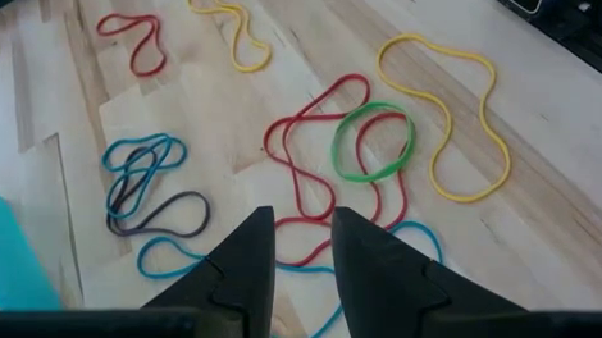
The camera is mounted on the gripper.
Q1. Estimate the real-world distance between the spot at (518, 63) and the spot at (188, 76). I need it in cm.
A1. 25.1cm

Q2. In this photo, does the spot at (293, 147) lie less than 60cm from the point the shot was taken from? Return a boolean.
A2. true

Q3. How much distance separates the camera from the spot at (518, 63) in cm?
A3. 28.0cm

Q4. I need the actual distance from the spot at (255, 275) to the spot at (370, 306), not the on-screen one. I need it in cm.
A4. 2.6cm

Q5. Which of these two is further from the camera: the spot at (255, 275), the spot at (250, 138)?
A5. the spot at (250, 138)

